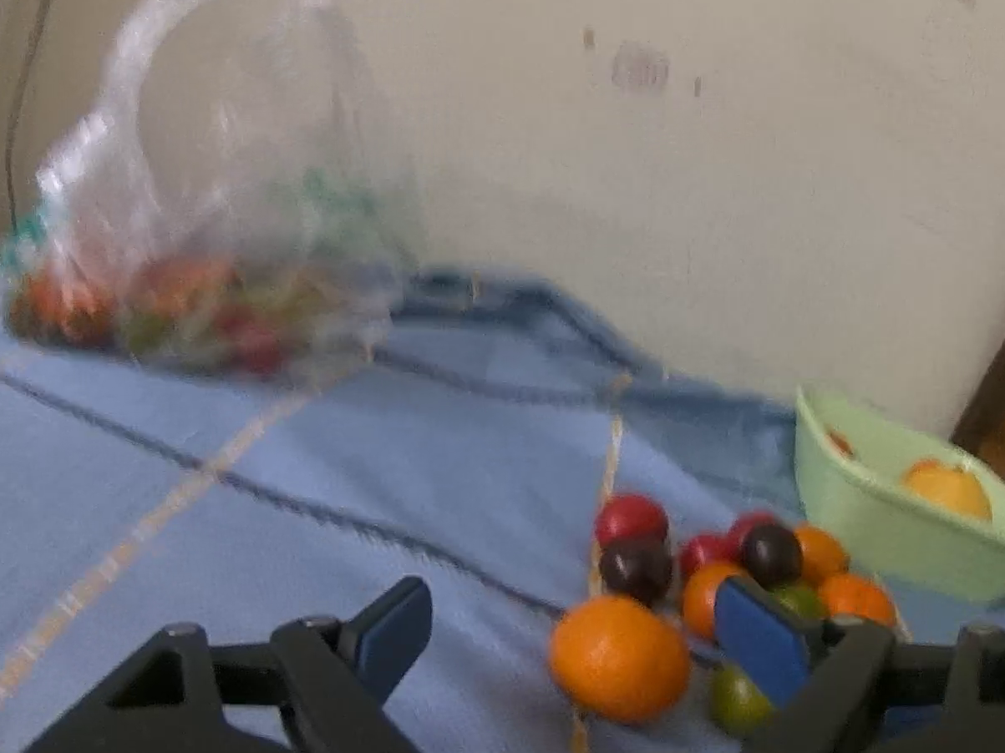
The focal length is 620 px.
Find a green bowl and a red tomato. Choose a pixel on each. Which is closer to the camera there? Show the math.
Green bowl: pixel (889, 531), depth ≈ 29.3 cm
Red tomato: pixel (629, 516), depth ≈ 24.4 cm
Comparison: 24.4 < 29.3
Answer: red tomato
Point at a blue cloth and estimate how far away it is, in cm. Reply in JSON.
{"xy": [452, 462], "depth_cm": 27.8}
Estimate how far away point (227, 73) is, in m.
0.228
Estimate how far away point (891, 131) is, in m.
0.363
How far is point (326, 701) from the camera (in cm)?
7.3
